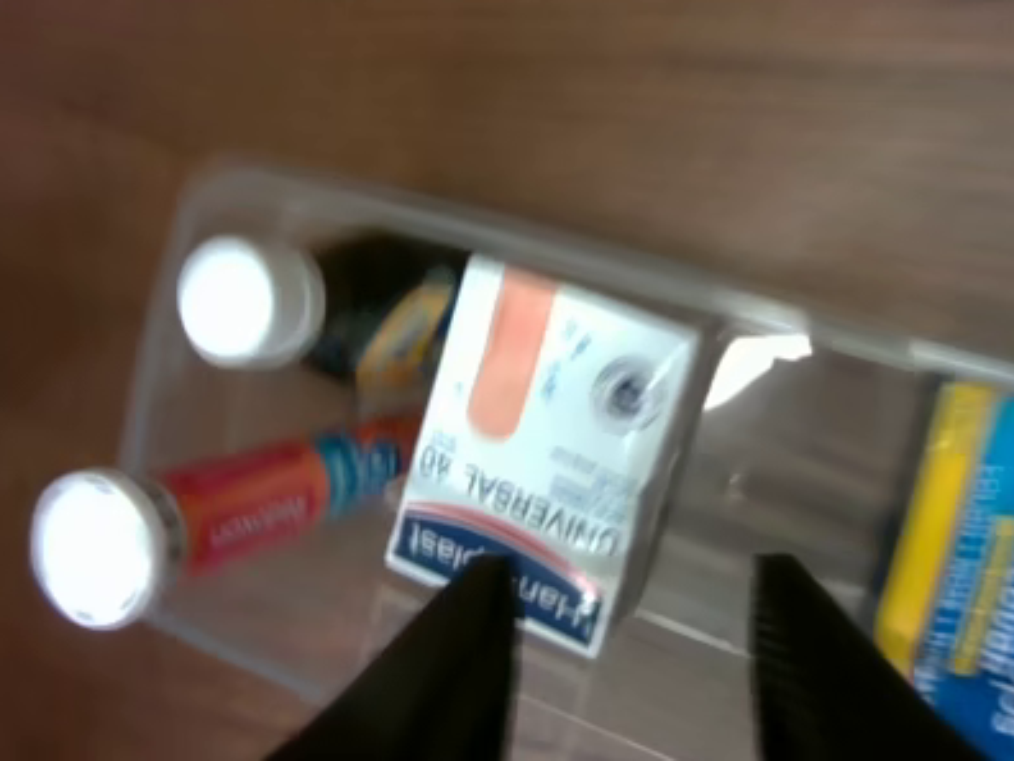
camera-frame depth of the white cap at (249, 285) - 20cm.
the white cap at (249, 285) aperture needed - 4cm.
